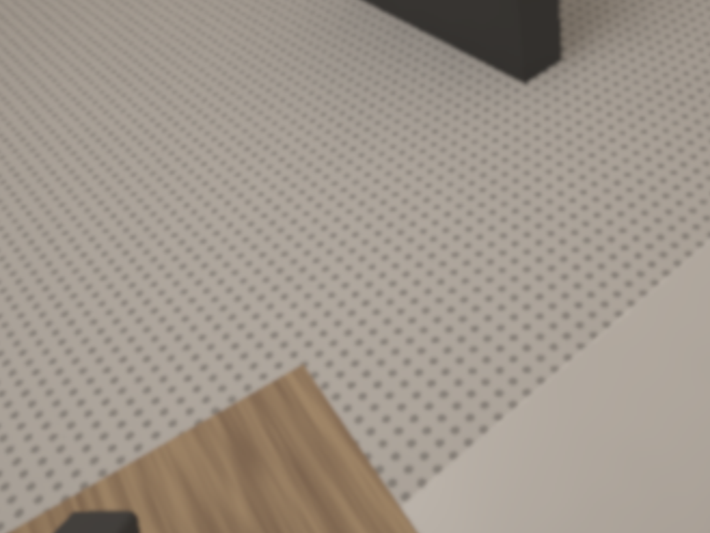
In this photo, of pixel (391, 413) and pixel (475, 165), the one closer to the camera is pixel (391, 413).
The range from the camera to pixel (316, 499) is 0.29m.
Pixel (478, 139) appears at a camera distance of 1.86m.
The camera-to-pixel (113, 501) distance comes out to 0.31m.
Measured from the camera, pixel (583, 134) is 1.80m away.
